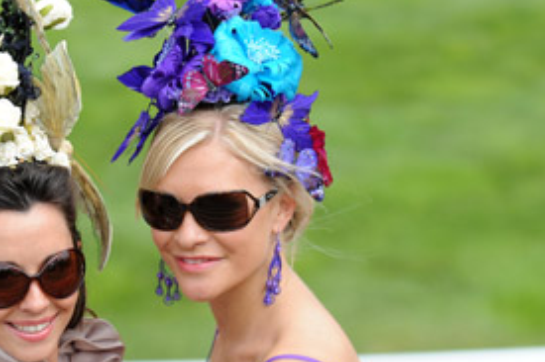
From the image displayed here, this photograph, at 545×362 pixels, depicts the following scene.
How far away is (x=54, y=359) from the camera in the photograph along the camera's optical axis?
11.1 ft

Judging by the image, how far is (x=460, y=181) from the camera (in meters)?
11.9

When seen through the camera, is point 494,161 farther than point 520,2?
No

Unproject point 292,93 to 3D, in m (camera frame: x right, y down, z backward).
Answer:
(0.05, -0.21, -3.33)

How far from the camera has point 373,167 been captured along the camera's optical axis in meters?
12.0

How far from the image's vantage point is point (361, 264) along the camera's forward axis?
10969 mm

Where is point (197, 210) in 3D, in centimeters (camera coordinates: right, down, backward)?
(-17, 7, -324)

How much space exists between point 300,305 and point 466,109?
977 cm

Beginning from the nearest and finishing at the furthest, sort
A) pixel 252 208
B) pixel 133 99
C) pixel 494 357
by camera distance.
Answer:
1. pixel 252 208
2. pixel 494 357
3. pixel 133 99

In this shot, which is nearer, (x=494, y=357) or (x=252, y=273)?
(x=252, y=273)

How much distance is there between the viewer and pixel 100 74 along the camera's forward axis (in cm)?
1295

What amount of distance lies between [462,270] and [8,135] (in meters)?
7.99

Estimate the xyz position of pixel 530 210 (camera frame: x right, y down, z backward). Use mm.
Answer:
(2084, 243, -11592)

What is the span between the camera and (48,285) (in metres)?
3.12

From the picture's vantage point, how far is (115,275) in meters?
10.4

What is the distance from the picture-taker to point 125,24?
3.27 metres

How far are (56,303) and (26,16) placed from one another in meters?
0.67

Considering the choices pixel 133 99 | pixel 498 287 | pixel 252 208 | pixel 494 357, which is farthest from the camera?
pixel 133 99

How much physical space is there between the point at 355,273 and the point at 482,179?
174cm

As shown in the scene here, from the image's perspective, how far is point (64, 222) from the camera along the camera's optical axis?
3175mm

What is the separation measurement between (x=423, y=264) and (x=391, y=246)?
326 mm

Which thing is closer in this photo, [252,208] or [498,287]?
[252,208]

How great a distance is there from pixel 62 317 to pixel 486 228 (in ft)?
27.7
